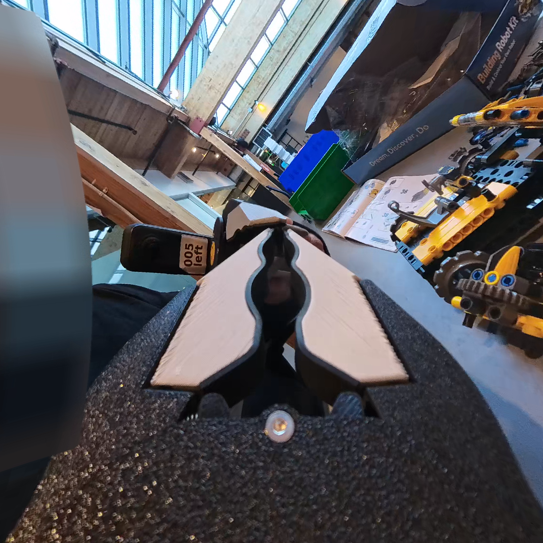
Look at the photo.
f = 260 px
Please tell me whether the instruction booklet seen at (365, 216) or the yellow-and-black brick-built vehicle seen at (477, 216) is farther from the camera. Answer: The instruction booklet
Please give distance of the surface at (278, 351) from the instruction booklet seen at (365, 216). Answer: 29.6 cm
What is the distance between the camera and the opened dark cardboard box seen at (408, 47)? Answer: 43.1 cm
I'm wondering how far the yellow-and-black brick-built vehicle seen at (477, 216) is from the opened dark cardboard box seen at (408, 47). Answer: 45.5 cm
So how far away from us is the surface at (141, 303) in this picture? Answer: 42.2 cm
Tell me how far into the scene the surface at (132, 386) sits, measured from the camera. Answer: 6.6 cm
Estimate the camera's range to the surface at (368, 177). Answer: 58.6 cm
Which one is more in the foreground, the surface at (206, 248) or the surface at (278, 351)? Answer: The surface at (206, 248)
